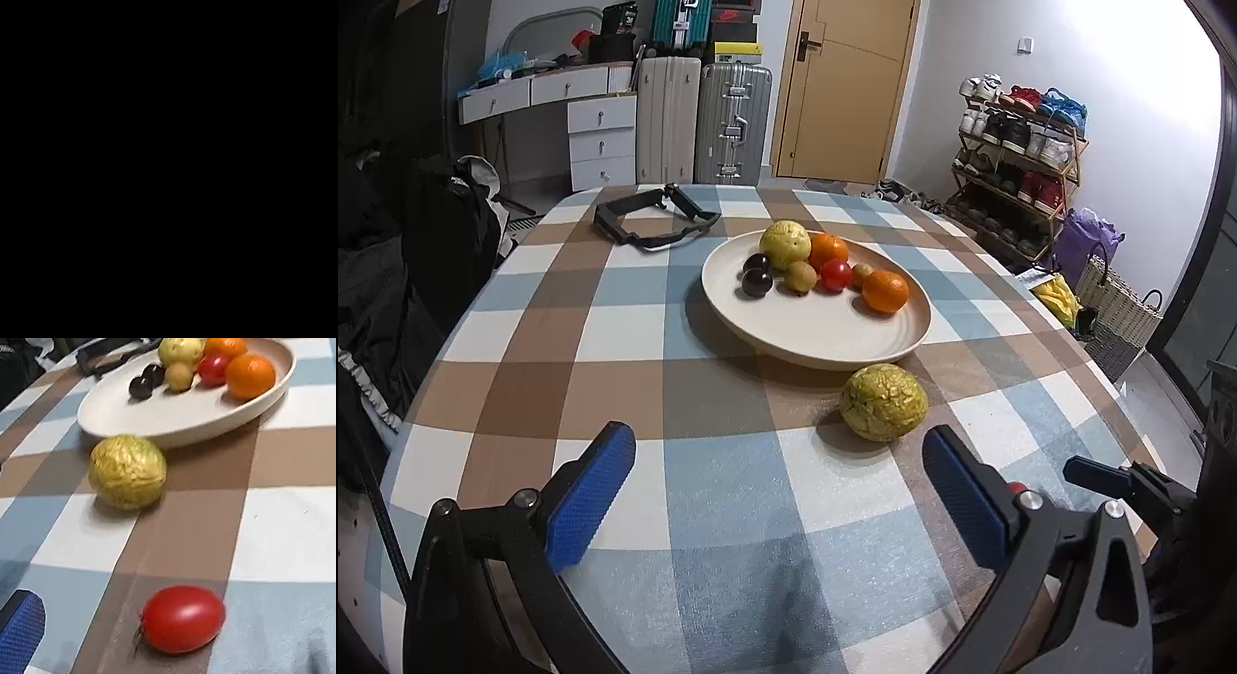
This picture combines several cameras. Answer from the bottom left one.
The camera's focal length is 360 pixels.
Q: Report the depth value at the wrinkled yellow fruit located at 127,471.
A) 183.2cm
B) 21.0cm
C) 43.2cm
D) 89.0cm
A: B
Q: Please work out how wide the small oval red tomato located at 182,619 is.
A) 2.1cm
B) 3.7cm
C) 1.2cm
A: B
Q: How far should the jaws open to grab the wrinkled yellow fruit located at 127,471?
A) 4.9cm
B) 2.4cm
C) 1.2cm
A: A
